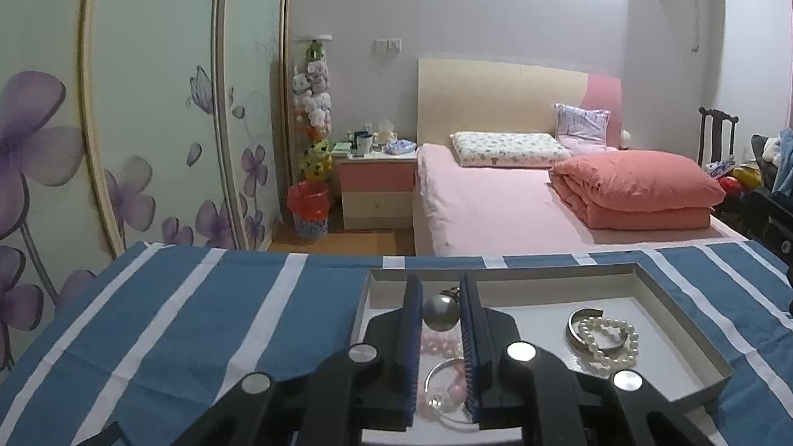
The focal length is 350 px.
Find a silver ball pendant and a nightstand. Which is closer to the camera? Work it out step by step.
Silver ball pendant: pixel (440, 311), depth ~ 11.6 cm
Nightstand: pixel (377, 182), depth ~ 198.5 cm
Compare the depths: 11.6 < 198.5
Answer: silver ball pendant
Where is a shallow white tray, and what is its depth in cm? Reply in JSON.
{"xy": [677, 359], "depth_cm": 26.3}
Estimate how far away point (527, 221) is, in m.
1.285
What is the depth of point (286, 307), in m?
0.334
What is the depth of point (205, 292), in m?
0.335
